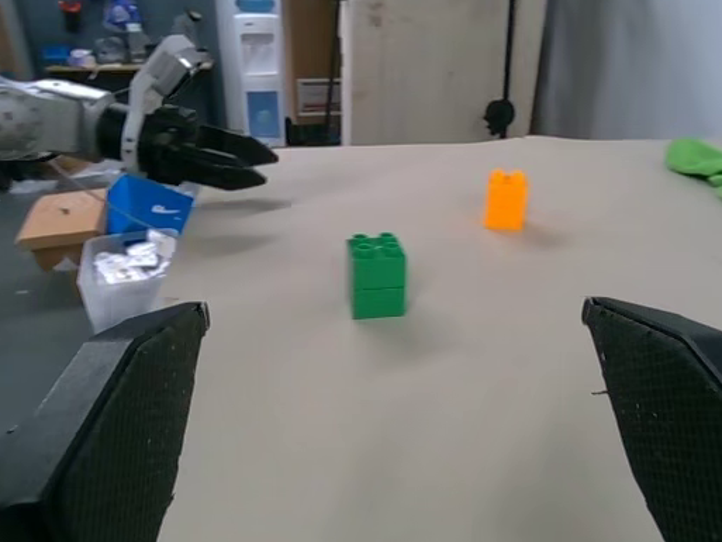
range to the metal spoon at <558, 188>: can't see any metal spoon
camera-to-spot at pixel <262, 224> distance: 45cm
the beige table at <396, 401> to the spot at pixel <466, 476> dist: 5cm
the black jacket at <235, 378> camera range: no black jacket in view
